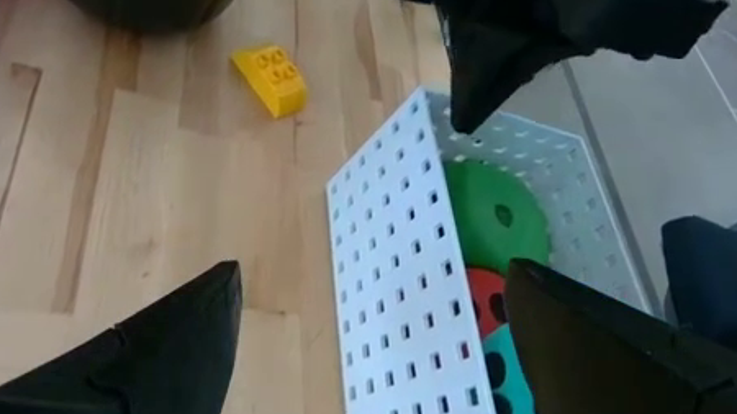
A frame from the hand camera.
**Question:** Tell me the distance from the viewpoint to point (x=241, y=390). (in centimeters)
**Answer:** ~29.6 cm

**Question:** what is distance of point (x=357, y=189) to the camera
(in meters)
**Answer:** ~0.344 m

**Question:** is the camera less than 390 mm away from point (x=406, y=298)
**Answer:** Yes

